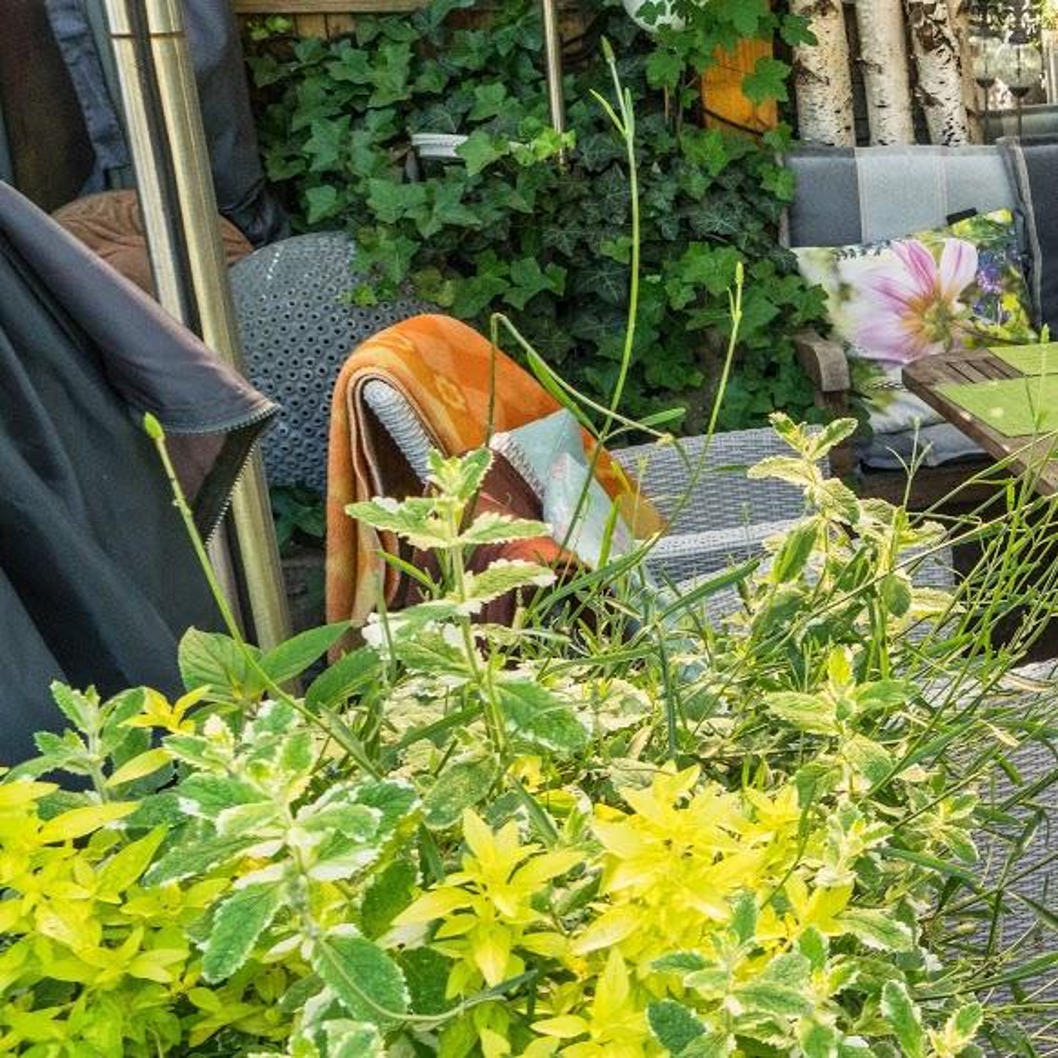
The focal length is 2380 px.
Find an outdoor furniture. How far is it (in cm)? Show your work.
Location: (669, 482)
Endpoints: (364, 400), (948, 558)
Apparent size = √((948 - 364)² + (558 - 400)²) = 605 px
True size ≈ 94.8 cm
Depth = focal length · true size / apparent size = 2380 · 94.8 / 605 = 372.9 cm
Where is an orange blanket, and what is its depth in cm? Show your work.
Location: (451, 426)
Endpoints: (328, 531), (513, 364)
Apparent size = √((513 - 328)² + (531 - 364)²) = 249 px
True size ≈ 40.2 cm
Depth = focal length · true size / apparent size = 2380 · 40.2 / 249 = 384.2 cm
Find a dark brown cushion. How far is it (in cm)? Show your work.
Location: (128, 235)
Endpoints: (53, 215), (246, 255)
Apparent size = √((246 - 53)² + (255 - 215)²) = 197 px
True size ≈ 39.1 cm
Depth = focal length · true size / apparent size = 2380 · 39.1 / 197 = 472.4 cm
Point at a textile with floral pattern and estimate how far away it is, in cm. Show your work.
Location: (920, 306)
Endpoints: (846, 348), (1018, 249)
Apparent size = √((1018 - 846)² + (348 - 249)²) = 198 px
True size ≈ 41.4 cm
Depth = focal length · true size / apparent size = 2380 · 41.4 / 198 = 497.6 cm
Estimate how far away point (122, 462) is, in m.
2.876
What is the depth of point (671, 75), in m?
4.993
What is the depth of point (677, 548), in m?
3.394
